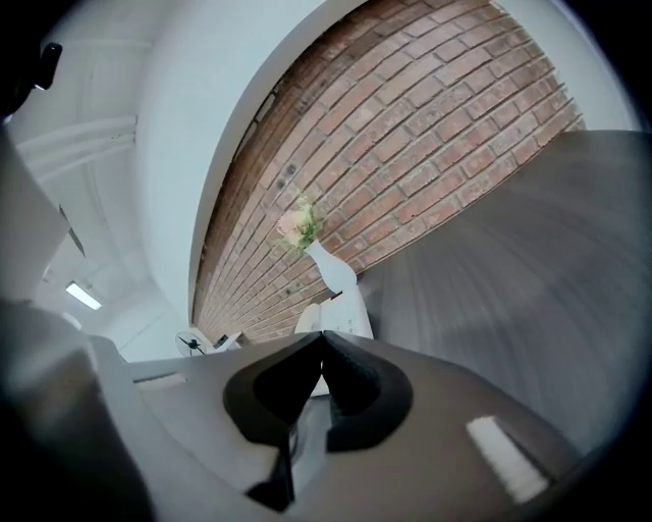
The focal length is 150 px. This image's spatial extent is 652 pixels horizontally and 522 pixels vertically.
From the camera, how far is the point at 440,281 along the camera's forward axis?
268 mm

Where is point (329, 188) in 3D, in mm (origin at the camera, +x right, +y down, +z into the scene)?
(17, -247, 508)

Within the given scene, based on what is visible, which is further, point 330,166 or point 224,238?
point 224,238

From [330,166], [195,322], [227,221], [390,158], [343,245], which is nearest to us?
[390,158]

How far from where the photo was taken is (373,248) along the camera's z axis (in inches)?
21.73

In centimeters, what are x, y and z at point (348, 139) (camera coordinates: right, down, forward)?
(7.5, -37.5, 40.8)

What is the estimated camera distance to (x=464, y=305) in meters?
0.189

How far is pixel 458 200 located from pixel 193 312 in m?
3.508

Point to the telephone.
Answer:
(346, 312)

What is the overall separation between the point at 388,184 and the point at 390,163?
63 mm

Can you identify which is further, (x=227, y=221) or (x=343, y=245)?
(x=227, y=221)

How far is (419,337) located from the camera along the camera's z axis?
0.210 meters

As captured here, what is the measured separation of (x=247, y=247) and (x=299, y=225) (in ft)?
1.674

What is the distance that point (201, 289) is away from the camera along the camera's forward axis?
1411mm

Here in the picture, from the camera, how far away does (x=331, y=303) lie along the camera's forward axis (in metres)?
0.389

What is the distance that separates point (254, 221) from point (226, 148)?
0.344 m

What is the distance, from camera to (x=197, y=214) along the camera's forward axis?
63.1cm

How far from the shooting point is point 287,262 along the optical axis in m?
0.741
